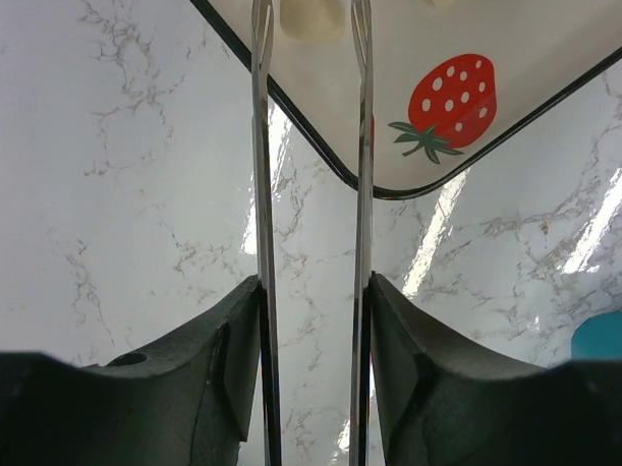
> Length of the straight line joining the surface at (x=107, y=43) and the surface at (x=392, y=194), in meters? No need to be exact. Format: JSON
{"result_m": 0.18}
> Length of the straight line joining the surface at (x=517, y=284) and the surface at (x=502, y=321), in meters? No need to be exact. Format: JSON
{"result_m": 0.03}
> Length of the straight line joining the surface at (x=147, y=57) and the surface at (x=232, y=433), in meters? No need to be exact. Format: JSON
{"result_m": 0.21}
> Identify the one closer to the camera: the surface at (x=517, y=284) or the surface at (x=107, y=43). Format: JSON
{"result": "surface at (x=107, y=43)"}
> which one closer to camera, the surface at (x=232, y=433) or the surface at (x=147, y=57)? Format: JSON
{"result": "surface at (x=232, y=433)"}
> Need depth of the surface at (x=495, y=107) from the camera. Give it in meters. No need to be exact. Format: JSON
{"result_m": 0.22}
> Which is closer to where the photo was taken from, the surface at (x=392, y=194) or the surface at (x=502, y=321)? Format: JSON
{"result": "surface at (x=392, y=194)"}
